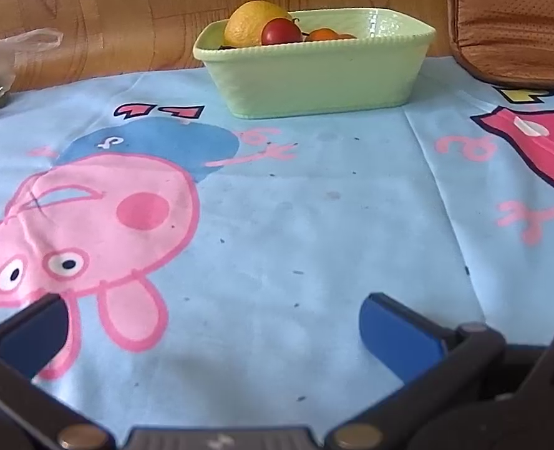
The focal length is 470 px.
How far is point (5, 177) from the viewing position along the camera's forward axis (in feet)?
0.906

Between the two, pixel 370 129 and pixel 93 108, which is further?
pixel 93 108

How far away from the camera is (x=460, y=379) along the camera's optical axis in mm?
75

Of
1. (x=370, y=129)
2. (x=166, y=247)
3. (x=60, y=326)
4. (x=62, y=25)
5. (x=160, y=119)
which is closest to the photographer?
(x=60, y=326)

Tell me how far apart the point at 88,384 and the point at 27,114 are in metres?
0.335

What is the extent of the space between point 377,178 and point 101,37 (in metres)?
0.410

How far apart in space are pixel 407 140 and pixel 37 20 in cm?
47.2

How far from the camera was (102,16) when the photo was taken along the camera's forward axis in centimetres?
47.4

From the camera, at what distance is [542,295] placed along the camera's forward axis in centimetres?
15.7

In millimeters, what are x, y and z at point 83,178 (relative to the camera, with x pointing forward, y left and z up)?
(265, 117, 28)

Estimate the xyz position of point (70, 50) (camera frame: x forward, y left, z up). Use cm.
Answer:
(48.5, 24.2, 20.7)

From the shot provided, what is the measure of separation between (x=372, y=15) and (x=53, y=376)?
39.6cm

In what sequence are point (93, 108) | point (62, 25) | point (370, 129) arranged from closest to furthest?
point (370, 129)
point (93, 108)
point (62, 25)

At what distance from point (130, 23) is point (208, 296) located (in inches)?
16.61

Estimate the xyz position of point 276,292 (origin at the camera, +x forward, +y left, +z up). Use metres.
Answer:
(0.176, 0.000, -0.026)

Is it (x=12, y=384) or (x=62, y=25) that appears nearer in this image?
(x=12, y=384)

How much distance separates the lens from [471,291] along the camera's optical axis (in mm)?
164

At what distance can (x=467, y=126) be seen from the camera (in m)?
0.277

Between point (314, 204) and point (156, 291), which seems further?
point (314, 204)

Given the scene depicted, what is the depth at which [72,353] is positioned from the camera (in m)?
0.155

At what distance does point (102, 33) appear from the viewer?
487mm

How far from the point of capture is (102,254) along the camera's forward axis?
0.202 meters

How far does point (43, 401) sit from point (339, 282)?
0.128m
